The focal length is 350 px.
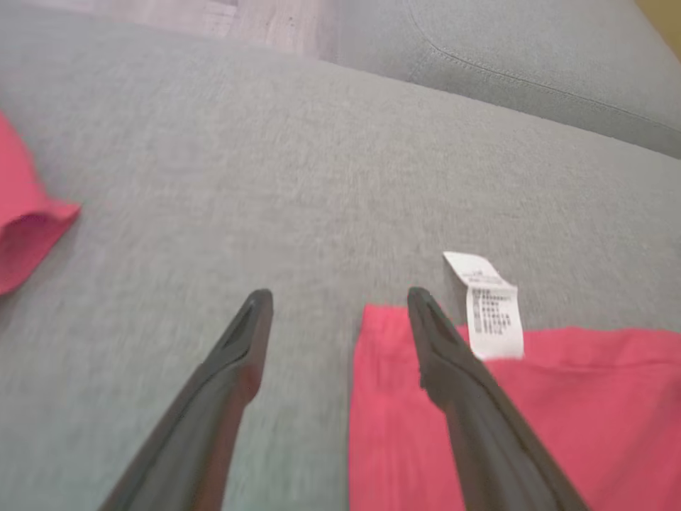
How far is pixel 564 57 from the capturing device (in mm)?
440

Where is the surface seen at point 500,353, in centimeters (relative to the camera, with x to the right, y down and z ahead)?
(7.3, 4.5, 15.6)

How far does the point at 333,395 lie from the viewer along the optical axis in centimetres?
14.0

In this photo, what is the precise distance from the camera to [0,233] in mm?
122

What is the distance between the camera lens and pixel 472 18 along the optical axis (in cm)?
42.4

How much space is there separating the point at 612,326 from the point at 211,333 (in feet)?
0.693

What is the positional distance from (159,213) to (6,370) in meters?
0.083

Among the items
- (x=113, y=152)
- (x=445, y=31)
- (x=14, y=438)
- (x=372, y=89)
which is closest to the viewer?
(x=14, y=438)

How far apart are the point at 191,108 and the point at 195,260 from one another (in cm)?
10.2

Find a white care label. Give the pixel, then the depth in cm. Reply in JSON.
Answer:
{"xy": [488, 311], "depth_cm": 16.3}

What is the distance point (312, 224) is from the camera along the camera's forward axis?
178mm

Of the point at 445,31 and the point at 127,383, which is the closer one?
the point at 127,383

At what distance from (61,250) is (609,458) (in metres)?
0.254

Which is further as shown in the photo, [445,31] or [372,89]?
[445,31]

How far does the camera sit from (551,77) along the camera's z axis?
0.429 meters

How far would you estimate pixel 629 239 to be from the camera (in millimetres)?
233

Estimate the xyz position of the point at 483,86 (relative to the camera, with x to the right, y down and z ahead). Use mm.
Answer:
(171, -202, 420)

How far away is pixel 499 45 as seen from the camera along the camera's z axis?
0.417 m
